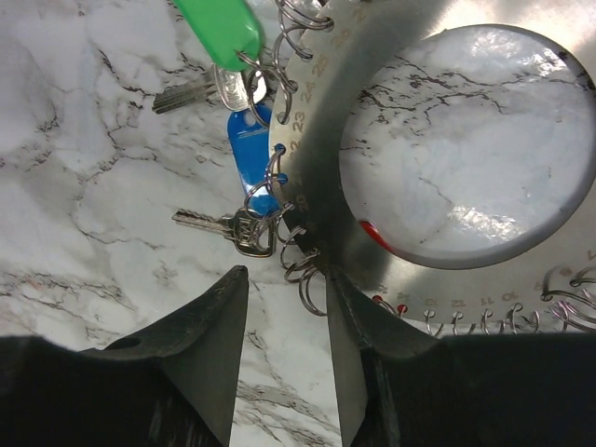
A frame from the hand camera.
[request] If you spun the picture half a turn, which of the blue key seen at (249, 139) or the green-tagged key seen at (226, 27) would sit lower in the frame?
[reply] the green-tagged key
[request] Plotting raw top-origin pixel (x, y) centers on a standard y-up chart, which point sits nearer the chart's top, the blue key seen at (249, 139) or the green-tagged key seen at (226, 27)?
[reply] the blue key
